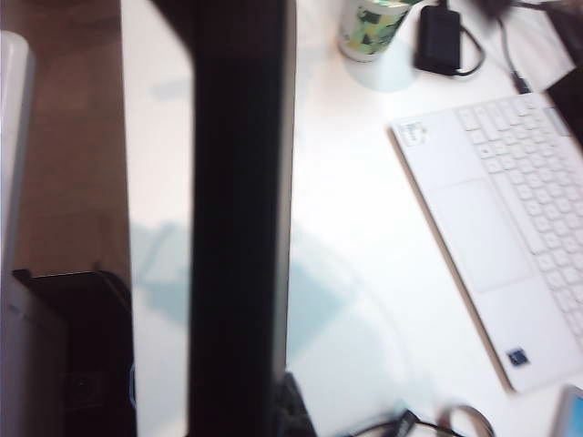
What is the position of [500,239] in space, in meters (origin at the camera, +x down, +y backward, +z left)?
(0.023, -0.425, -0.208)

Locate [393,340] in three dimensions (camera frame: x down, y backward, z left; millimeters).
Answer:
(112, -376, -88)

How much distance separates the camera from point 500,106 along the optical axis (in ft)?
1.628

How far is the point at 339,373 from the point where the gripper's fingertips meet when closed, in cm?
28.5

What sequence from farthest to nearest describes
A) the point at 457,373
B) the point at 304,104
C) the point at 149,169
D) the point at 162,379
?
1. the point at 304,104
2. the point at 149,169
3. the point at 457,373
4. the point at 162,379

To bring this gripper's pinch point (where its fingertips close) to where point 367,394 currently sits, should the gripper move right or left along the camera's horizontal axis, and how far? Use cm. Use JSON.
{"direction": "right", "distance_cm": 6.9}

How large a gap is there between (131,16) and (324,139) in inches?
10.49

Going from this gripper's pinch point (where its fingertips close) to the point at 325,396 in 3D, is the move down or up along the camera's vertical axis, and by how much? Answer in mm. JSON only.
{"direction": "down", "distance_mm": 114}

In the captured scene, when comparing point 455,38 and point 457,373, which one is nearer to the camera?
point 457,373

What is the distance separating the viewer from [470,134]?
0.474m

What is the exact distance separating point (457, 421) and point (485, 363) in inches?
2.30

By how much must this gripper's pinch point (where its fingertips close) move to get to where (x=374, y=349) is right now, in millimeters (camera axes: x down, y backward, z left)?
(81, -276, -79)

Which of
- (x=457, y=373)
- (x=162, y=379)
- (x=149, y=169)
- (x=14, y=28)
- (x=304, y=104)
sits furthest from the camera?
(x=14, y=28)

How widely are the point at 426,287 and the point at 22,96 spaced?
44.8cm

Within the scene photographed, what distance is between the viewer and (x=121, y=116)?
4.025 ft

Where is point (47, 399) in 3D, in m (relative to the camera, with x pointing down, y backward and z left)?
(0.336, -0.764, 0.458)

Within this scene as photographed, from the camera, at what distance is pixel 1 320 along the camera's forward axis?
1.143ft

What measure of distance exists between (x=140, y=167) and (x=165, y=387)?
20.5cm

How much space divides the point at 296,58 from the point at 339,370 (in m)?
0.349

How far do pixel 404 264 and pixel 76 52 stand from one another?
1.330 m

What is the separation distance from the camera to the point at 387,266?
0.404m

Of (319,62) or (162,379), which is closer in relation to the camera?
(162,379)

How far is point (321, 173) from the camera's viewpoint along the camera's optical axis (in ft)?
1.427

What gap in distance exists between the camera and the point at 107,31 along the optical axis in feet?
4.445

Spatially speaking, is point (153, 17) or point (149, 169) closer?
point (149, 169)

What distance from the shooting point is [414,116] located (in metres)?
0.475

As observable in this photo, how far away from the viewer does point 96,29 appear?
4.440ft
